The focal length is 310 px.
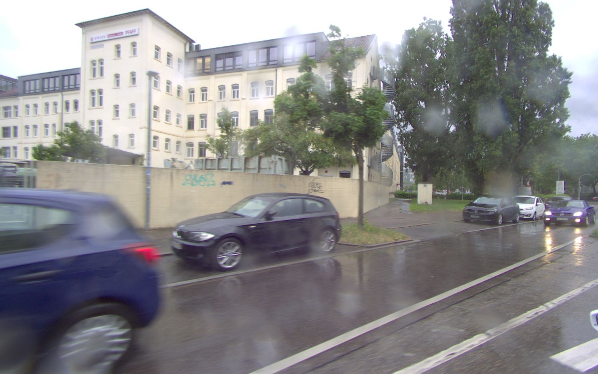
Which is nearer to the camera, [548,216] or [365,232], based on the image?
[365,232]

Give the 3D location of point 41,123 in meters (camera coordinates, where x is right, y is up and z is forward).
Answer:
(-44.40, 10.51, 54.46)

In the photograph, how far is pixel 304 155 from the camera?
15519 mm

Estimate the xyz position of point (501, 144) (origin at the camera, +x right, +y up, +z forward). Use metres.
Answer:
(21.17, 4.32, 32.45)

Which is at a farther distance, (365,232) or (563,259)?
(365,232)

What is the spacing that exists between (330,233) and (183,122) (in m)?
41.5

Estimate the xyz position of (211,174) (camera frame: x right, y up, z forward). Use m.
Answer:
(-3.09, 0.42, 11.03)

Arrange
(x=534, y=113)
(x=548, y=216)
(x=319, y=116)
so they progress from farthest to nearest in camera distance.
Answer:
1. (x=534, y=113)
2. (x=548, y=216)
3. (x=319, y=116)

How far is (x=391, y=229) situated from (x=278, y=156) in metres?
6.95

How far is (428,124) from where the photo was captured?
42928 millimetres

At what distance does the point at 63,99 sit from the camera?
52906 millimetres

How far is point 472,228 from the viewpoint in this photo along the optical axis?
15.8m

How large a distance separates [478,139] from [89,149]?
3543 centimetres

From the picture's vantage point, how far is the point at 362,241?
8836 millimetres

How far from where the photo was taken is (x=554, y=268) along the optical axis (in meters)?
5.89

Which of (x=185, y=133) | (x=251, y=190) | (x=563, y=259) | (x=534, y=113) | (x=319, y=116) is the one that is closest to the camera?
(x=563, y=259)

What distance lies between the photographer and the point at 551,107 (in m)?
29.0

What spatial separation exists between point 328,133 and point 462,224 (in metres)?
10.1

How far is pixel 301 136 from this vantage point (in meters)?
15.2

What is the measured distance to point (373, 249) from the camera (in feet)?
30.3

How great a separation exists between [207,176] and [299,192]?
4.12 metres

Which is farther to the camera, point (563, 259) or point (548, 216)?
point (548, 216)

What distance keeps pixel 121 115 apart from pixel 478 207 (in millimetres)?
40067
